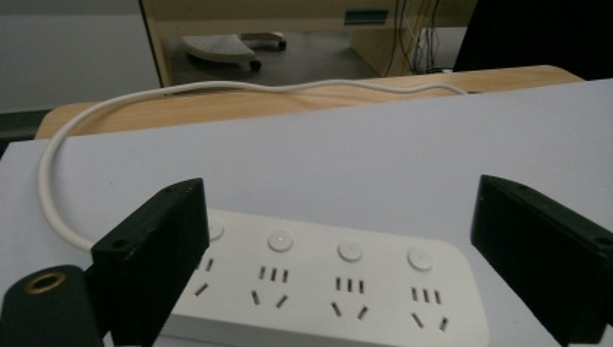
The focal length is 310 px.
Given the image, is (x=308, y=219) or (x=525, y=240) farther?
(x=308, y=219)

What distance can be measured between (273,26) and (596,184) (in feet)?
4.290

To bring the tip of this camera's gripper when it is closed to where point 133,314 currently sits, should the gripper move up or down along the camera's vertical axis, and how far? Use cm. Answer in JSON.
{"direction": "down", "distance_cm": 2.2}

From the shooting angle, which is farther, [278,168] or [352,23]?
[352,23]

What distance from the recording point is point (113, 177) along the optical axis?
25.3cm

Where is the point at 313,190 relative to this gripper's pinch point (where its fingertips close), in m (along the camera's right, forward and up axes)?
(-0.004, 0.151, -0.008)

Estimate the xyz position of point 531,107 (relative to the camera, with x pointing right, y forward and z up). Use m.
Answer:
(0.296, 0.406, 0.085)

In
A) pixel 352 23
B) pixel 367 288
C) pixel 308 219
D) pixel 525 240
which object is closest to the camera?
pixel 525 240

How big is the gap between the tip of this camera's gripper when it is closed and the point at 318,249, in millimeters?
82

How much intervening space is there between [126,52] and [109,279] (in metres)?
1.319

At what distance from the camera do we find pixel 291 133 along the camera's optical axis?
318 mm

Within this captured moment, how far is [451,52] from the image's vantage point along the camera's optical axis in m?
1.631

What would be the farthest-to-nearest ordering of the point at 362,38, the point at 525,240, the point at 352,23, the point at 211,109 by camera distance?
the point at 362,38 > the point at 352,23 > the point at 211,109 > the point at 525,240

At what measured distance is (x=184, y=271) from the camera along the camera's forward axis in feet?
0.272

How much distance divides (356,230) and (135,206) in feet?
0.541

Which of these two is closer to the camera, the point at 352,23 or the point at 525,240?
the point at 525,240

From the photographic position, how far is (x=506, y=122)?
37.4 cm

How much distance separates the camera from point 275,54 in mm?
1826

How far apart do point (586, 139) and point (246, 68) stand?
1529mm

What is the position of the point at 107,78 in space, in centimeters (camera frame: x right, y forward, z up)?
(-74.1, 116.5, 35.3)

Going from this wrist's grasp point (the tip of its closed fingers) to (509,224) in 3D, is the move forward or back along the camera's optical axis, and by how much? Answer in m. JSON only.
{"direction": "back", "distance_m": 0.030}

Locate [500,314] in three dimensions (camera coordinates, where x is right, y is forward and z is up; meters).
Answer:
(0.125, 0.198, -0.090)

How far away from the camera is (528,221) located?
77 mm

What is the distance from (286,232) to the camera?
190 mm

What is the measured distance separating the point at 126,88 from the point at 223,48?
0.553 metres

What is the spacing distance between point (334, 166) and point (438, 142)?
0.125m

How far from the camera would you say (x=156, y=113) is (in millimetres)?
355
